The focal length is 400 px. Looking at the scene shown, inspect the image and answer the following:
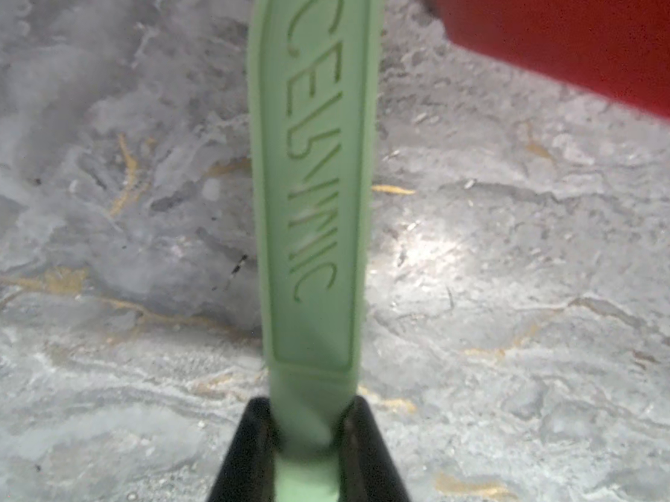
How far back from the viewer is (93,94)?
78mm

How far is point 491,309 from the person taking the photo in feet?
0.367

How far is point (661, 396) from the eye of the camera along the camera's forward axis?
0.133m

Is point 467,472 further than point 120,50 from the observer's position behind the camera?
Yes

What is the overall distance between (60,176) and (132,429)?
0.074 metres

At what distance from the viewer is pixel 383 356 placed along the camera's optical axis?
116 millimetres

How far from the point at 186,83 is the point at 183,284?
0.152 ft

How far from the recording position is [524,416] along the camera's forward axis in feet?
0.433

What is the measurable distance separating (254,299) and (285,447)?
0.116 feet

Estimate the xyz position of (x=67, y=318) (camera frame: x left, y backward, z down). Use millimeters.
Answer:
(69, -103, 16)

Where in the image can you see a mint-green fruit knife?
(313, 163)

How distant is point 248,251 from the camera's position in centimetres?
9.8

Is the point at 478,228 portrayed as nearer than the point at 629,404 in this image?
Yes

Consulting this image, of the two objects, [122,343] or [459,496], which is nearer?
[122,343]

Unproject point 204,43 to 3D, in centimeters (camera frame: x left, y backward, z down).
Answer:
(2.6, -7.5, -3.9)

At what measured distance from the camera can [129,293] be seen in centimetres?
10.1

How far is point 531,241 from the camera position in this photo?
103 millimetres

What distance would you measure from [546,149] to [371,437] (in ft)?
0.224
